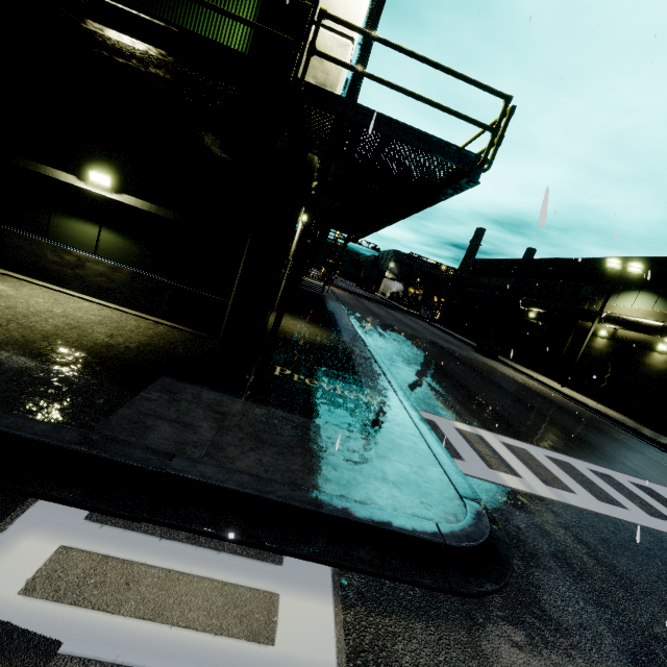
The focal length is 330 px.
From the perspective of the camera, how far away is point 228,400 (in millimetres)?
5523

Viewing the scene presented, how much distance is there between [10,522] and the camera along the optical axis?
2791mm

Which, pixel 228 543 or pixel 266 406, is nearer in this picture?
pixel 228 543

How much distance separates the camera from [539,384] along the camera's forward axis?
966 inches

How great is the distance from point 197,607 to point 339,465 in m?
2.46

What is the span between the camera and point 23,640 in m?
2.13

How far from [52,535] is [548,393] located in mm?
25134

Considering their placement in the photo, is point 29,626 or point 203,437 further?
point 203,437

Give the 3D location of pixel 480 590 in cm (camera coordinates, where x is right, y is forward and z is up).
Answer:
(165, 374, -288)

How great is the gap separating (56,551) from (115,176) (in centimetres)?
805

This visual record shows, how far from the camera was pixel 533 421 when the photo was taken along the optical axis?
12695mm

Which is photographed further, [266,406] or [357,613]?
[266,406]

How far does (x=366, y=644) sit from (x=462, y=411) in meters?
8.78

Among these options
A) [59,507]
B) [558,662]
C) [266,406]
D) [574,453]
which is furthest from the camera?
[574,453]

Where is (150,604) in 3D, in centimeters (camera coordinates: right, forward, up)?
(-141, 257, -209)

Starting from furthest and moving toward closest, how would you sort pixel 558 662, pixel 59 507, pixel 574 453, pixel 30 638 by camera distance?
pixel 574 453 → pixel 558 662 → pixel 59 507 → pixel 30 638

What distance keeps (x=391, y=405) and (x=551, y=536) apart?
3.73m

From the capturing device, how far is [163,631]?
7.99 feet

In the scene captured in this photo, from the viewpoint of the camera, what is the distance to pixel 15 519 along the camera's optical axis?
111 inches

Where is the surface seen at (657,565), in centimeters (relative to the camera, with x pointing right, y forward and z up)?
(553, 570, -397)

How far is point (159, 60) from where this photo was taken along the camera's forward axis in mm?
5973

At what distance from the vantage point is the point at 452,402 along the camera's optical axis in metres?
11.3

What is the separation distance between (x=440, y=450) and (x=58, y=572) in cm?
572
